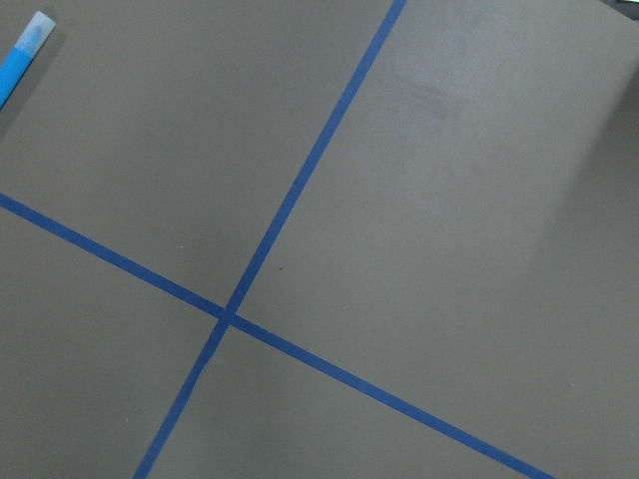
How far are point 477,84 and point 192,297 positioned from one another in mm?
308

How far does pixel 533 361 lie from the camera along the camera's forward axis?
407 mm

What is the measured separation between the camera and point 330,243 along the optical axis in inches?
15.60

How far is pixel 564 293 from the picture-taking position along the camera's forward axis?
40.9 centimetres

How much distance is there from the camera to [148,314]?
0.387 meters

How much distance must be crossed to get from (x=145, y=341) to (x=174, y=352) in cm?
2.6

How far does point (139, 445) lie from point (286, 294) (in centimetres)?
17.6

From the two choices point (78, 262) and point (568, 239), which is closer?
point (78, 262)

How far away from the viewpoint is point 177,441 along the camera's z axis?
389 millimetres

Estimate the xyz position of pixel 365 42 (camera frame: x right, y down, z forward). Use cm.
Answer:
(4.0, -16.9, 39.7)

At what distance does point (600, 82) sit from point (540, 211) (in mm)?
128

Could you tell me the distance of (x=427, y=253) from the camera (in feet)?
1.316

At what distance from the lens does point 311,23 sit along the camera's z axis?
0.394m

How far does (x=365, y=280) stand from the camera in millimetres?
398

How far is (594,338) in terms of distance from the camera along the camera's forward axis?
41.0 centimetres

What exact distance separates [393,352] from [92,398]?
25.7cm

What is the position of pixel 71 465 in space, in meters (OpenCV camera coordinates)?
(-0.208, 0.190, 0.383)

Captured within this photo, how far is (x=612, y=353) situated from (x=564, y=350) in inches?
1.77

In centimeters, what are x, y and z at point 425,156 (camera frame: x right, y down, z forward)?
(9.2, -7.1, 40.1)
